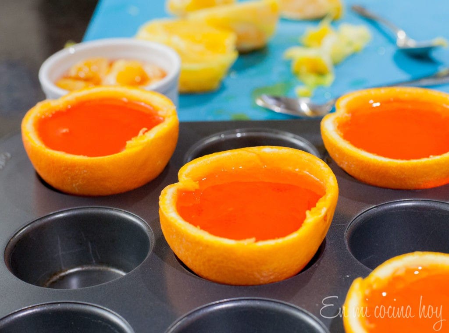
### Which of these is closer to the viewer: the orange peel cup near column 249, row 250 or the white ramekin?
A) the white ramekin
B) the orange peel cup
B) the orange peel cup

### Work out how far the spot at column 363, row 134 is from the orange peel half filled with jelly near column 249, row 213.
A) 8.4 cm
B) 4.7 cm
A) 8.4 cm

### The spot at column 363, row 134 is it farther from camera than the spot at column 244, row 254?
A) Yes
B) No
A) Yes

